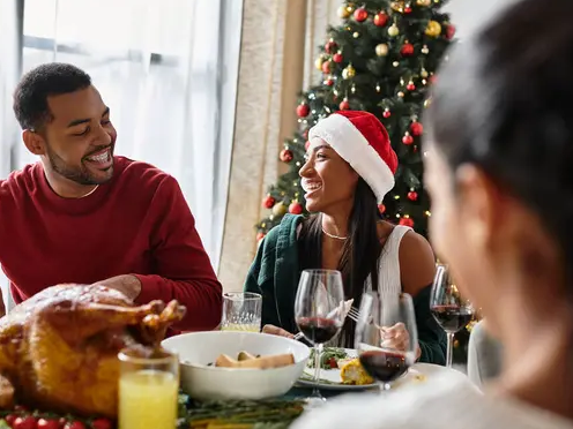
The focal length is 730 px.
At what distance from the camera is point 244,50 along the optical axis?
4149mm

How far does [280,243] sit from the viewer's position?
7.13ft

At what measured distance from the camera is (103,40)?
3634 millimetres

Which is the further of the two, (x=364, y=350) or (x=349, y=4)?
(x=349, y=4)

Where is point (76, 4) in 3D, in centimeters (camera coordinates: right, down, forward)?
(-102, -102, 352)

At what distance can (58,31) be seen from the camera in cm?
349

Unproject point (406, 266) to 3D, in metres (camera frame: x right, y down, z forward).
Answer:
(0.35, 0.15, 2.14)

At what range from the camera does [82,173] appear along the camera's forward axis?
6.68ft

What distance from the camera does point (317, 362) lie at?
1281mm

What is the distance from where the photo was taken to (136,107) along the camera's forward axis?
3762 millimetres

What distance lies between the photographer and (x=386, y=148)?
2.42 meters

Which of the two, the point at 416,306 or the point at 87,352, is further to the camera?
the point at 416,306

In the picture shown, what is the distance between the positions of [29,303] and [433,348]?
0.94 m

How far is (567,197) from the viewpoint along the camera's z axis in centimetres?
53

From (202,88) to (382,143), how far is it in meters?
1.86

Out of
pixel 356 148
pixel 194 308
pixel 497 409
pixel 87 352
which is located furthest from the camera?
pixel 356 148

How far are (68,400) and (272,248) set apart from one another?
115cm

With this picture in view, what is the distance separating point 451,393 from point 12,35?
326 cm

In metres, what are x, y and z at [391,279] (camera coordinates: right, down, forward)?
(0.30, 0.19, 2.12)

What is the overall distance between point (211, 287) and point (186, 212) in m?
0.24

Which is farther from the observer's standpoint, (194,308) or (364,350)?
(194,308)

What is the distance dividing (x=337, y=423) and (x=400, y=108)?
288 centimetres

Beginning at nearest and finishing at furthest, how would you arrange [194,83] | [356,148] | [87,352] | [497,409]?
[497,409], [87,352], [356,148], [194,83]
